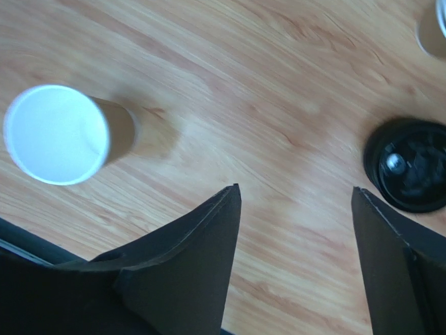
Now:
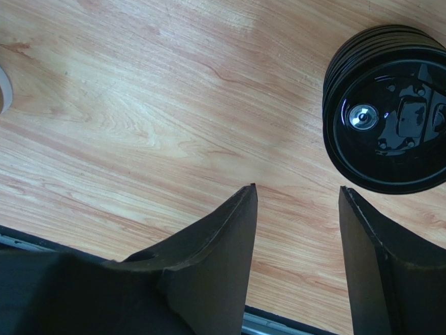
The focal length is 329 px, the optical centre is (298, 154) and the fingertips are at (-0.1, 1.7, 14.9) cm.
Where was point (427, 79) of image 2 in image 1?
[433, 143]
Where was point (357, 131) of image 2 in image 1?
[392, 172]
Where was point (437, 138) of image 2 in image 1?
[440, 180]
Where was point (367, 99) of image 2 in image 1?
[398, 152]
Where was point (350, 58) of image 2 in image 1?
[388, 129]
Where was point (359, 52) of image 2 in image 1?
[394, 126]
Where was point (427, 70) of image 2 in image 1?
[433, 137]
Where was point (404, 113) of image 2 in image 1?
[420, 163]
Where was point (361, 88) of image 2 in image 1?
[395, 145]
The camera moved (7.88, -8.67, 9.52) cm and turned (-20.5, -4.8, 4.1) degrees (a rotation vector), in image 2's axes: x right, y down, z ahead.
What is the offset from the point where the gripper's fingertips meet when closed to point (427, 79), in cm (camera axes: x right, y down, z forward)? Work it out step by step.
In image 1: (433, 143)
Lens distortion: small
Without the rotation = (433, 143) rotated by (20.5, 4.8, -4.1) degrees = (475, 3)
Disparity in y = 3 - 79 = -76 px
Pixels from centre = 3 - 154 = -151 px
Depth = (focal length · move down - pixels from centre · move ahead) / disparity = (329 · (-8.67) - (-151) · 9.52) / (-76) = (-2852.43 - (-1437.52)) / (-76) = -1414.91 / (-76) = 18.6 cm
Right of the camera = (x - centre x) · depth / focal length = (427 - 298) · 18.6 / 329 = 7.3 cm
Down from the camera = (y - centre y) · depth / focal length = (79 - 154) · 18.6 / 329 = -4.2 cm
Offset = (right, down, depth) - fingertips = (7.3, -4.2, 18.6) - (-0.1, 1.7, 14.9) = (7.4, -5.9, 3.7) cm
Between the fingers? no
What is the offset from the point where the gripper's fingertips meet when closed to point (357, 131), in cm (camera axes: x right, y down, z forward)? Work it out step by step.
In image 1: (392, 172)
Lens distortion: small
Without the rotation = (392, 172) rotated by (20.5, 4.8, -4.1) degrees = (425, 41)
Disparity in y = 41 - 131 = -90 px
Pixels from centre = 41 - 154 = -113 px
Depth = (focal length · move down - pixels from centre · move ahead) / disparity = (329 · (-8.67) - (-113) · 9.52) / (-90) = (-2852.43 - (-1075.76)) / (-90) = -1776.67 / (-90) = 19.7 cm
Right of the camera = (x - centre x) · depth / focal length = (357 - 298) · 19.7 / 329 = 3.5 cm
Down from the camera = (y - centre y) · depth / focal length = (131 - 154) · 19.7 / 329 = -1.4 cm
Offset = (right, down, depth) - fingertips = (3.5, -1.4, 19.7) - (-0.1, 1.7, 14.9) = (3.6, -3.1, 4.8) cm
Between the fingers? no
